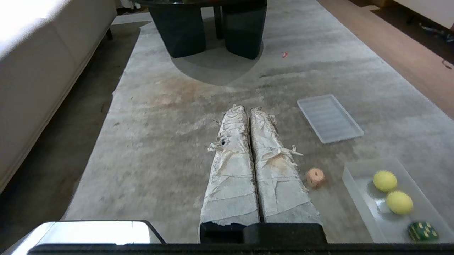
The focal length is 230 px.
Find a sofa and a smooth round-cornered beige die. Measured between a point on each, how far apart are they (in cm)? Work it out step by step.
Sofa: at (32, 21), depth: about 94.1 cm
Smooth round-cornered beige die: at (315, 177), depth: about 76.4 cm
Difference across the image: about 126.2 cm
Depth difference = 94.1 - 76.4 = 17.7 cm
Straight-line distance = sqrt(difference across the image^2 + depth difference^2) = sqrt(126.2^2 + 17.7^2) = 127.4 cm
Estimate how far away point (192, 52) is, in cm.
148.6
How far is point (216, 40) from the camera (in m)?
1.606
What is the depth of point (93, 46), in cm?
131.6
